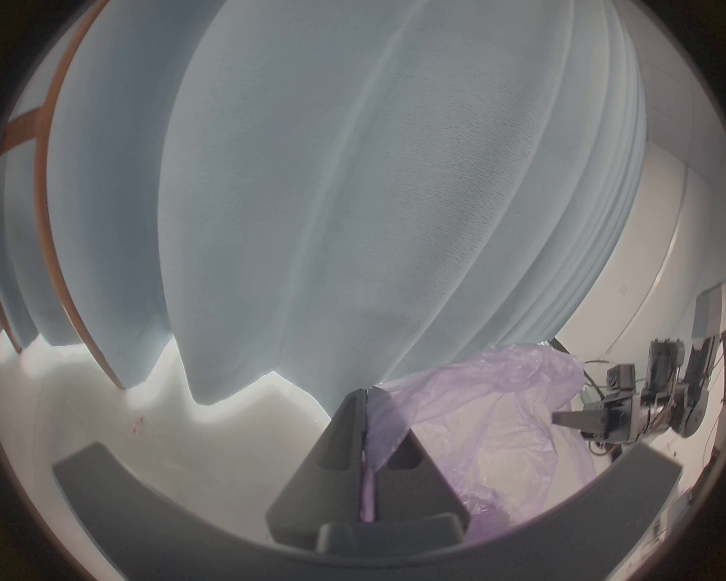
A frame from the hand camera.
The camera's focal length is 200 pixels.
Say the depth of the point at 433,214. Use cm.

16

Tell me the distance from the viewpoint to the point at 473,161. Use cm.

13

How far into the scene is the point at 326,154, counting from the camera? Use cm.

15

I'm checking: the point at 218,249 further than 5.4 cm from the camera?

yes

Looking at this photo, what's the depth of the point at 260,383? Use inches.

12

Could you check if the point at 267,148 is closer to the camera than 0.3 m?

yes

